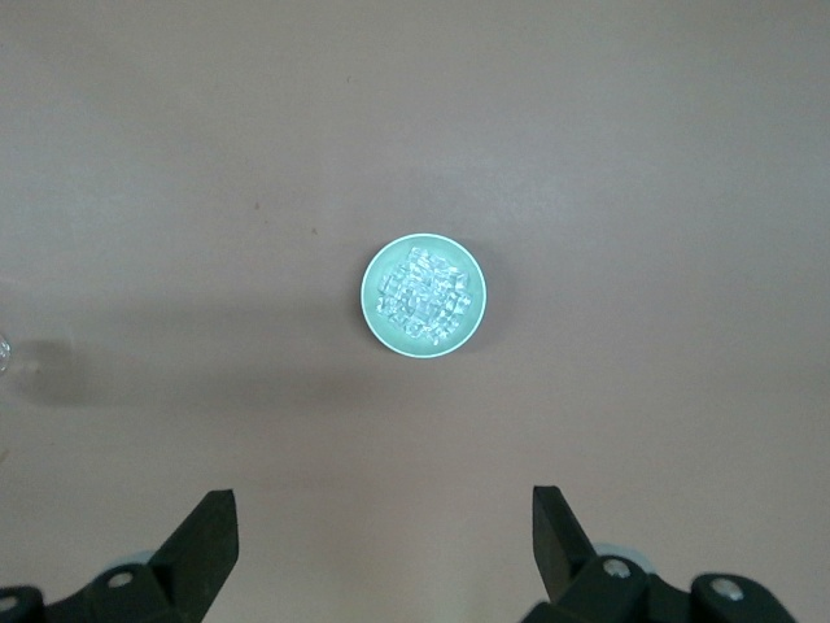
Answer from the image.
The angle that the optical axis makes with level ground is 81°.
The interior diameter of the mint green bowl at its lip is 12.7 centimetres.
